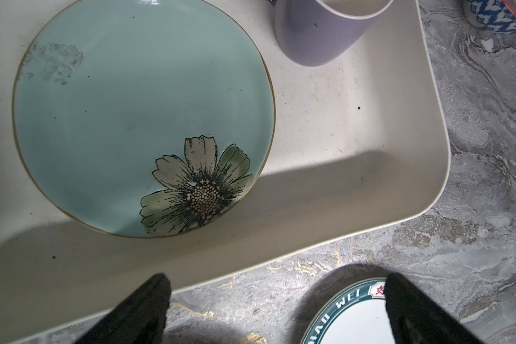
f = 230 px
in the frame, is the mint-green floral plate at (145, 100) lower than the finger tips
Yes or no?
No.
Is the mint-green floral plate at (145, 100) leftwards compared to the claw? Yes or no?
yes
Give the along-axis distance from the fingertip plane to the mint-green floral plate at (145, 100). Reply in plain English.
0.143 m more.
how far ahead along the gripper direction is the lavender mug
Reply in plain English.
0.145 m more.
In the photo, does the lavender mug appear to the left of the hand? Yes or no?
no
